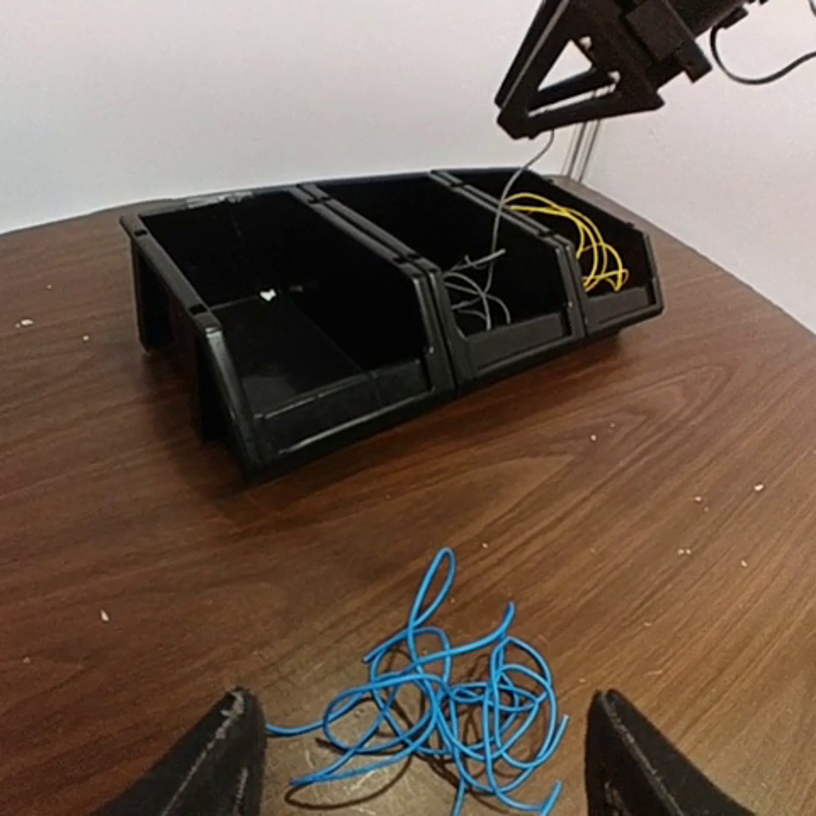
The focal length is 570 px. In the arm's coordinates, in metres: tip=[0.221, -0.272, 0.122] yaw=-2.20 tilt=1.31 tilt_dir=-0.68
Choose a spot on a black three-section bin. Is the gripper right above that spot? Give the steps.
Black three-section bin: pixel (315, 310)
Spot straight below the gripper: below the picture
Error right in the picture: about -0.059 m
Error up in the picture: about 0.302 m
Picture right, in the arm's axes = (cos(yaw), sin(yaw)) = (cos(-2.20), sin(-2.20)) = (-0.589, -0.808)
Picture up, in the arm's axes = (-sin(yaw), cos(yaw)) = (0.808, -0.589)
Move = error right * picture right + error up * picture up = -0.059 * (-0.589, -0.808) + 0.302 * (0.808, -0.589) = (0.279, -0.130) m
Goal = tip + move = (0.221, -0.272) + (0.279, -0.130) = (0.500, -0.402) m
Length of the move = sqrt(0.279^2 + (-0.130)^2) = 0.308 m
Lined up (within 0.02 m)? 0.308 >= 0.02, so no
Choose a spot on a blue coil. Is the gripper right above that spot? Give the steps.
Blue coil: pixel (504, 704)
Spot straight below the gripper: below the picture
Error right in the picture: about 0.054 m
Error up in the picture: about 0.052 m
Picture right, in the arm's axes = (cos(yaw), sin(yaw)) = (cos(-2.20), sin(-2.20)) = (-0.589, -0.808)
Picture up, in the arm's axes = (-sin(yaw), cos(yaw)) = (0.808, -0.589)
Move = error right * picture right + error up * picture up = 0.054 * (-0.589, -0.808) + 0.052 * (0.808, -0.589) = (0.010, -0.074) m
Goal = tip + move = (0.221, -0.272) + (0.010, -0.074) = (0.231, -0.346) m
Length of the move = sqrt(0.010^2 + (-0.074)^2) = 0.075 m
Lined up (within 0.02 m)? 0.075 >= 0.02, so no
